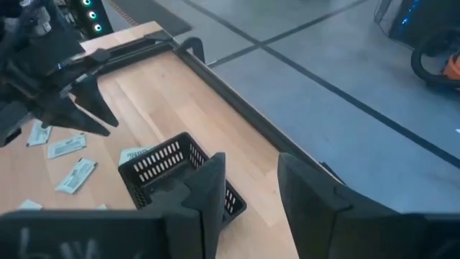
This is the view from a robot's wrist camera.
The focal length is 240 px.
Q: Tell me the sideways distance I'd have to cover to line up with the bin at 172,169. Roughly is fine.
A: left by 10 cm
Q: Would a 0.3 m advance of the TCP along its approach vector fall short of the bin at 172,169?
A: no
